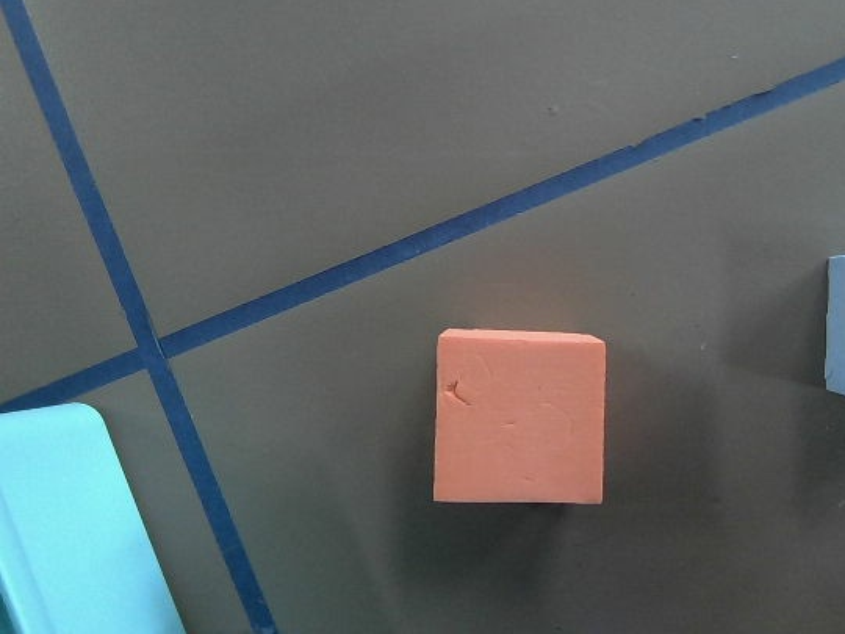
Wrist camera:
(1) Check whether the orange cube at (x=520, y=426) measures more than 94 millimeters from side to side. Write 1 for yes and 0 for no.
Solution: 0
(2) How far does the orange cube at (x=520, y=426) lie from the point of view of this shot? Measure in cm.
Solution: 26.9 centimeters
